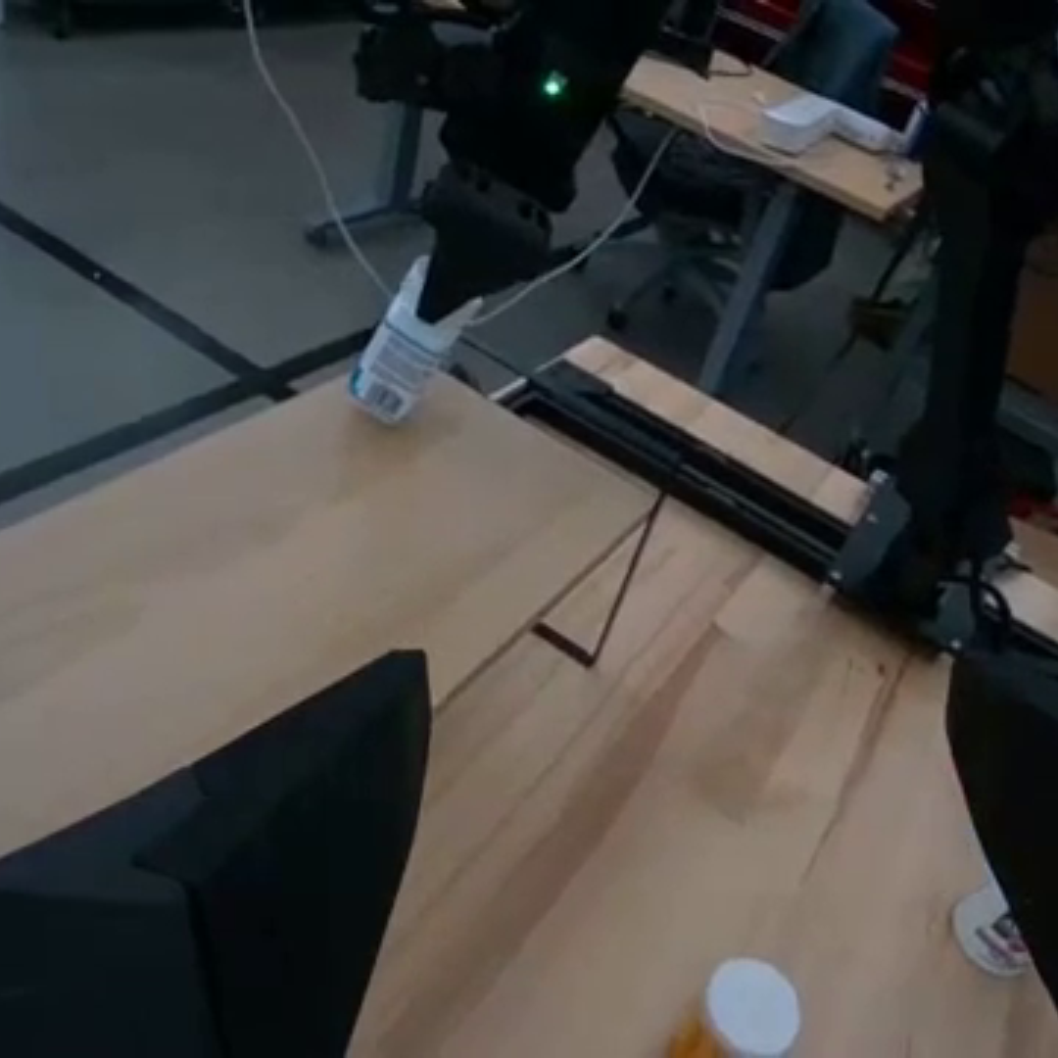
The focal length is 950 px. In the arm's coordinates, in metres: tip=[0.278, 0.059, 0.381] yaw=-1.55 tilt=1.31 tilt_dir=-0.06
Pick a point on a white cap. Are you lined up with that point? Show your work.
White cap: at (750, 1003)
Going straight down, the gripper lands: below the picture
Offset right in the picture ~ 0.153 m
Offset up in the picture ~ 0.149 m
Picture right, in the arm's axes = (cos(yaw), sin(yaw)) = (cos(-1.55), sin(-1.55)) = (0.021, -1.000)
Picture up, in the arm's axes = (-sin(yaw), cos(yaw)) = (1.000, 0.021)
Move = offset right * picture right + offset up * picture up = 0.153 * (0.021, -1.000) + 0.149 * (1.000, 0.021) = (0.152, -0.150) m
Target = tip + move = (0.278, 0.059) + (0.152, -0.150) = (0.430, -0.091) m
Length of the move = sqrt(0.152**2 + (-0.150)**2) = 0.214 m
Lined up (within 0.02 m)? 0.214 >= 0.02, so no
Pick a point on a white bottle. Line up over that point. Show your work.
White bottle: at (407, 357)
Going straight down, the gripper lands: below the picture
Offset right in the picture ~ -0.076 m
Offset up in the picture ~ 0.388 m
Picture right, in the arm's axes = (cos(yaw), sin(yaw)) = (cos(-1.55), sin(-1.55)) = (0.021, -1.000)
Picture up, in the arm's axes = (-sin(yaw), cos(yaw)) = (1.000, 0.021)
Move = offset right * picture right + offset up * picture up = -0.076 * (0.021, -1.000) + 0.388 * (1.000, 0.021) = (0.386, 0.084) m
Target = tip + move = (0.278, 0.059) + (0.386, 0.084) = (0.664, 0.143) m
Length of the move = sqrt(0.386**2 + 0.084**2) = 0.395 m
Lined up to begin with (within 0.02 m)? 0.395 >= 0.02, so no
